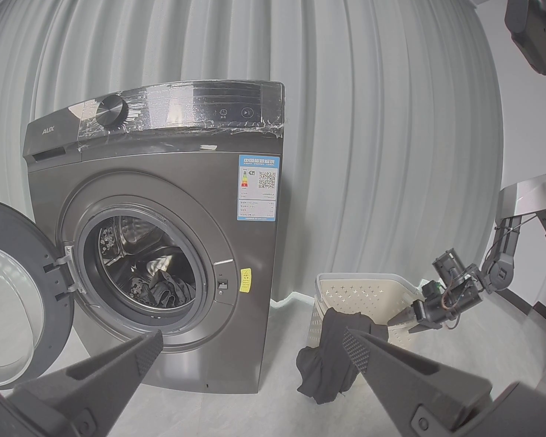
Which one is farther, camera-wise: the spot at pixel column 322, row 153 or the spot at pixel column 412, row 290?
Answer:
the spot at pixel column 322, row 153
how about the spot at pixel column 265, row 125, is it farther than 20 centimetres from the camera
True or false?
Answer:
true
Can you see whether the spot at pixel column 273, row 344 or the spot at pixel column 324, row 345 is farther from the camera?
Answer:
the spot at pixel column 273, row 344
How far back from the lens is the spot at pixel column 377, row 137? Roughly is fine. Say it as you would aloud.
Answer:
eighty-eight centimetres
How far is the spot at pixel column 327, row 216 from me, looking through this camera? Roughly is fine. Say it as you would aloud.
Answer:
ninety-seven centimetres
